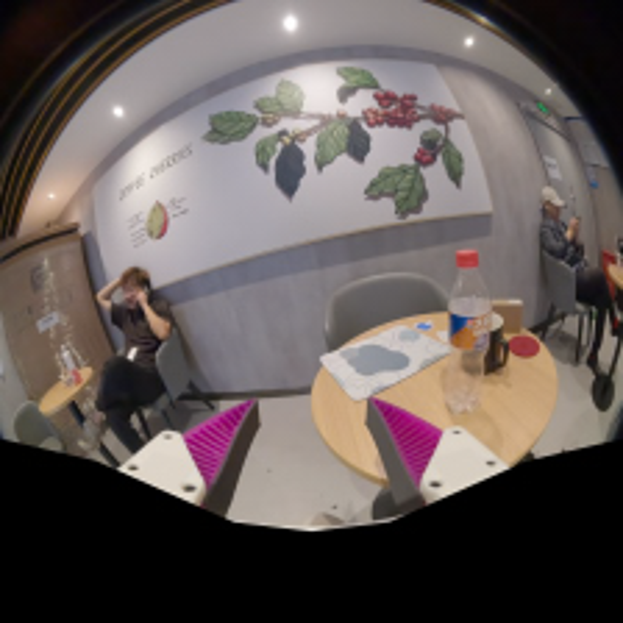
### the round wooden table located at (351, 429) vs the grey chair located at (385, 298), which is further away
My answer is the grey chair.

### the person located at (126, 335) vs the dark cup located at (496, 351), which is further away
My answer is the person.

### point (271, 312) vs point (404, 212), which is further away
My answer is point (271, 312).

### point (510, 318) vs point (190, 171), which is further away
My answer is point (190, 171).

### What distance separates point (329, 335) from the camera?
About 103.1 centimeters.

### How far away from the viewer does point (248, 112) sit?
I'd estimate 105.1 centimeters.

